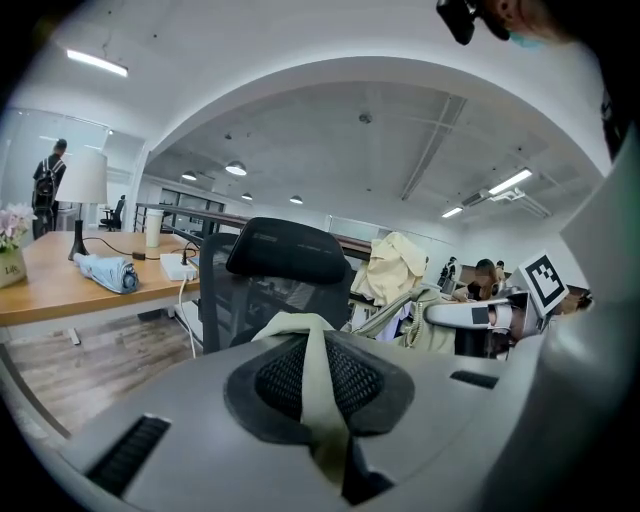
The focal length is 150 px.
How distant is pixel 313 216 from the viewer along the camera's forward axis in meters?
6.345

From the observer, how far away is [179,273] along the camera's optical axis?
363mm

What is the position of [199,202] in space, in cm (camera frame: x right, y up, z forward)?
(-549.9, 251.3, 576.0)

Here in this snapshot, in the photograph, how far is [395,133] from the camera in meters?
2.381

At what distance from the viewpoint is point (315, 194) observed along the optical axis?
19.185 ft

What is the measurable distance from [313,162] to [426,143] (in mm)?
3146

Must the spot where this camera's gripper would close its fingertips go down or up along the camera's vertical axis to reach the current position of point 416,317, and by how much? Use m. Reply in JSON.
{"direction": "down", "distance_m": 0.025}

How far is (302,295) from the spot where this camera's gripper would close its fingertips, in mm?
373

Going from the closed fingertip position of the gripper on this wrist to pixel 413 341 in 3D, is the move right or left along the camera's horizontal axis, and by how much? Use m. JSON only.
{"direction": "right", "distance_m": 0.110}

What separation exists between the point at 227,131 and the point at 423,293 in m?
4.991

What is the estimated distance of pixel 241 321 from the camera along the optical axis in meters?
0.365

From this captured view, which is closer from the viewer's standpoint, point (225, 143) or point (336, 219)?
point (225, 143)

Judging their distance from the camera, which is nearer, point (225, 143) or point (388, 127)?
point (388, 127)

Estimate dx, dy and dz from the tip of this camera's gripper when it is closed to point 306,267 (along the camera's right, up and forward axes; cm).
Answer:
(-4.2, 1.9, 34.8)

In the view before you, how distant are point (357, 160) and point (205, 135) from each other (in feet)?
14.445

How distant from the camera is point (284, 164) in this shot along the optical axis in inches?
181.08

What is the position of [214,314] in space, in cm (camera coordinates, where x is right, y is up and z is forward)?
(-26.9, -15.3, 33.5)

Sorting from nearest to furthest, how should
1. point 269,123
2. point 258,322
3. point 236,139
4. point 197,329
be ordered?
point 258,322, point 197,329, point 269,123, point 236,139

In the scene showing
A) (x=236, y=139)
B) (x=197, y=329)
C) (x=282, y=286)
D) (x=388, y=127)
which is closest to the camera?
(x=282, y=286)

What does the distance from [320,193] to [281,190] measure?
1742 mm

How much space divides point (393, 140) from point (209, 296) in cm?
396.2

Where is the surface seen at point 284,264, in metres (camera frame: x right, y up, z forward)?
(-0.097, -0.024, 0.436)

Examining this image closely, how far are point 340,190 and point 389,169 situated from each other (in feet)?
6.995

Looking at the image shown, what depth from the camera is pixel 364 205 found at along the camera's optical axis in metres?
5.506

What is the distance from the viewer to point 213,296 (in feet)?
1.141

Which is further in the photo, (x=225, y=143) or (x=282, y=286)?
(x=225, y=143)

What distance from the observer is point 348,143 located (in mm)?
3114
